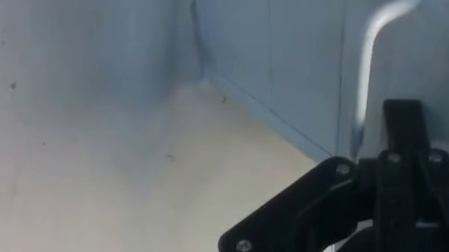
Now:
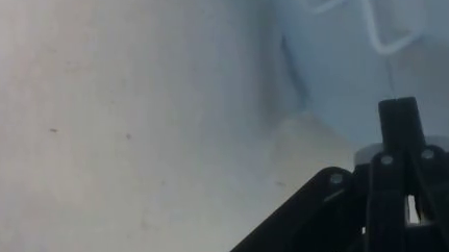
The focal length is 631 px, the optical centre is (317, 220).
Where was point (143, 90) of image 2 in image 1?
[39, 33]
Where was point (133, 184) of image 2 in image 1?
[10, 141]
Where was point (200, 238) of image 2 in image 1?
[75, 210]
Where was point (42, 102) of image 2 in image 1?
out of view
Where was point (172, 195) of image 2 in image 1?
[52, 157]
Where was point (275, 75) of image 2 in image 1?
[181, 38]
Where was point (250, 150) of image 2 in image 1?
[143, 116]
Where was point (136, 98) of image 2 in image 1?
[30, 41]
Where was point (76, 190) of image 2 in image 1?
out of view
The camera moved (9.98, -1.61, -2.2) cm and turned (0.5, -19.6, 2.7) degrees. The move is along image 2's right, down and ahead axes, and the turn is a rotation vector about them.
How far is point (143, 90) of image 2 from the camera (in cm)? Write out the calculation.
Match in image 1: (39, 33)
Lens distortion: small
With the camera's turn undone = (39, 33) rotated by (-0.5, 19.6, -2.7) degrees = (264, 62)
Disparity in x = 264 - 143 = 121 px
Pixels from centre = 264 - 317 = -53 px
Depth = (focal length * move right - pixels from centre * move ahead) / disparity = (631 * 9.98 - (-53) * (-2.2)) / 121 = (6297.38 - 116.6) / 121 = 6180.78 / 121 = 51.1 cm
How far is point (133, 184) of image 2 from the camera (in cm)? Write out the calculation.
Match in image 1: (10, 141)
Lens distortion: small
With the camera's turn undone = (10, 141) rotated by (-0.5, 19.6, -2.7) degrees = (244, 162)
Disparity in x = 244 - 133 = 111 px
Pixels from centre = 244 - 317 = -73 px
Depth = (focal length * move right - pixels from centre * move ahead) / disparity = (631 * 9.98 - (-73) * (-2.2)) / 111 = (6297.38 - 160.6) / 111 = 6136.78 / 111 = 55.3 cm
